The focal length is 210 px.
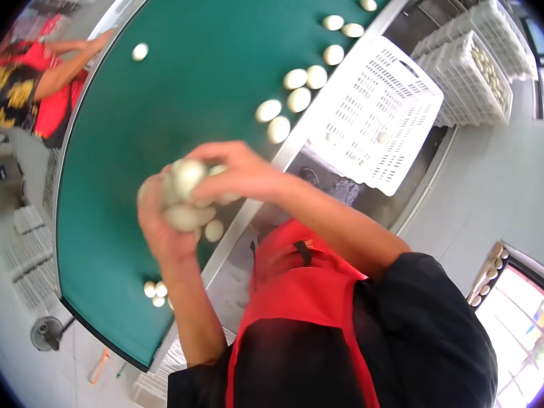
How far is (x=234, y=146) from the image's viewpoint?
0.928 feet

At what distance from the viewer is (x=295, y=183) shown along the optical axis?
0.937ft

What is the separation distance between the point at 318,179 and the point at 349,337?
1197 mm

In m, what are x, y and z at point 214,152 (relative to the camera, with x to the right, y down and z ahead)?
(-0.080, -0.072, 0.277)

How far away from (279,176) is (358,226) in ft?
0.453

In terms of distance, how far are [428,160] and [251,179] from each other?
160.2cm

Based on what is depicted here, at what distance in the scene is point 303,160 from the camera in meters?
1.262

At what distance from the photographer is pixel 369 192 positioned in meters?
1.353

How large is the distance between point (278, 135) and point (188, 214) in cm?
25.7

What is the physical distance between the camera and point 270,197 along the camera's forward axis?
284 millimetres

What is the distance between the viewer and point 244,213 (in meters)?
0.505

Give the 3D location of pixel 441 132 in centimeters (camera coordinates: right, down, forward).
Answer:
(133.4, -57.2, 117.2)

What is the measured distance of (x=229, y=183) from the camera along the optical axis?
0.887ft

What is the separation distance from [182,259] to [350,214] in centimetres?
25.9

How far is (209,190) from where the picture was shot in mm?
269

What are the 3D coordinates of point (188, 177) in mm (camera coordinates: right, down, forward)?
(-111, -35, 259)

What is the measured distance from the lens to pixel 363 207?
1.391m

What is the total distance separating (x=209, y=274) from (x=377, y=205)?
124.1 cm
